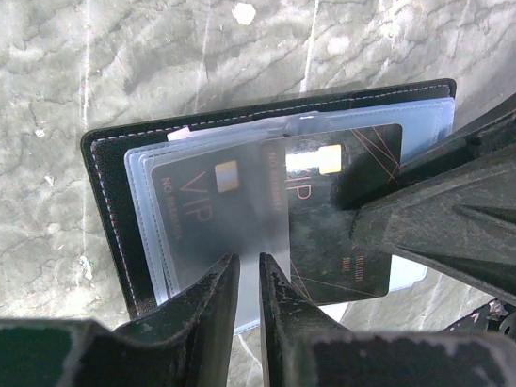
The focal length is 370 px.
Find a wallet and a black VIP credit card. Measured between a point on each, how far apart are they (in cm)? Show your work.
Wallet: at (396, 120), depth ≈ 15.1 cm
Black VIP credit card: at (319, 169), depth ≈ 14.2 cm
Difference across the image ≈ 3.9 cm
Depth difference = 15.1 − 14.2 = 0.9 cm
Distance = √(difference across the image² + depth difference²) = √(3.9² + 0.9²) = 4.0 cm
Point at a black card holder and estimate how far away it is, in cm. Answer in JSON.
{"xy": [105, 146], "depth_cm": 11.7}
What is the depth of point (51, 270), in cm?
13.1
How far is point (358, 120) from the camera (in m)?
0.14
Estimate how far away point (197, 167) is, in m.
0.13
